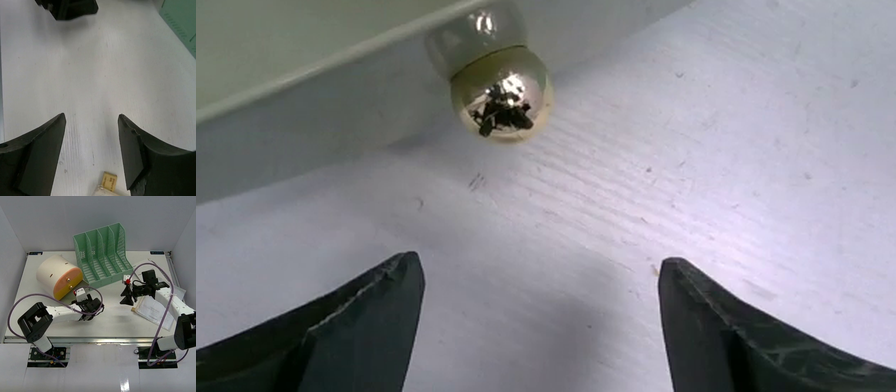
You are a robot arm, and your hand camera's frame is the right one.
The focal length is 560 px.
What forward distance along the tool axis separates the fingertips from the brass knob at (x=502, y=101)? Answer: 10 mm.
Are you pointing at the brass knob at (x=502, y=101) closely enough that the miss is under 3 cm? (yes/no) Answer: No.
